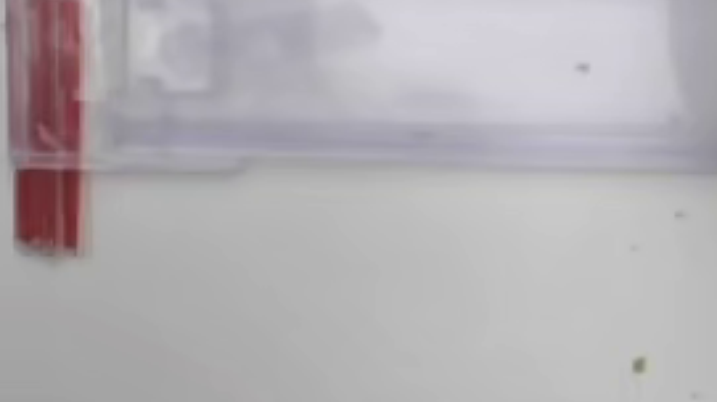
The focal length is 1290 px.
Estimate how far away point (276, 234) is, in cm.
21.1
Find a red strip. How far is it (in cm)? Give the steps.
Location: (46, 17)
Endpoints: (6, 23), (85, 23)
Apparent size = 85 - 6 = 79 px
Physical size ~ 1.2 cm
Distance = focal length * physical size / apparent size = 1290 * 1.2 / 79 = 19.6 cm
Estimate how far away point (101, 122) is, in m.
0.205
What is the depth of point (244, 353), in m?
0.217
